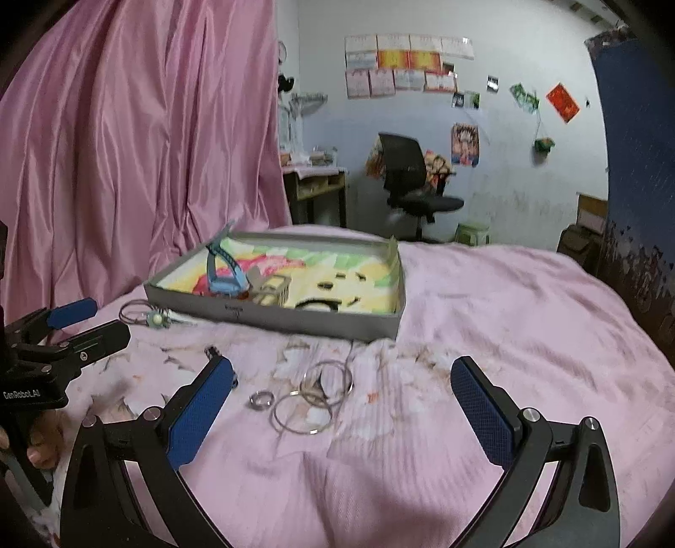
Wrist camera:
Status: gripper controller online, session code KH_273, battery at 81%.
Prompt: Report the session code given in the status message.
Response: The session code is KH_273.

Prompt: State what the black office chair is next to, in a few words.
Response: Next to the desk.

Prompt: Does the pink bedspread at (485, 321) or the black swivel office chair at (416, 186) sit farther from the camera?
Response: black swivel office chair

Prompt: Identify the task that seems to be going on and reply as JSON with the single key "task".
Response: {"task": "sorting small accessories such as rings and bangles into or out of a shallow box"}

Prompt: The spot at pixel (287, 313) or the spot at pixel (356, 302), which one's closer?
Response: spot at pixel (287, 313)

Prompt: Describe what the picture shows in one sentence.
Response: Black gripper jaws with blue pads reach over a pink bedspread holding metal rings and a shallow box of small items, with a pink curtain, an office chair and a wall of pinned papers behind.

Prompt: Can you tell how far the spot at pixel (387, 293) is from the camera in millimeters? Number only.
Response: 347

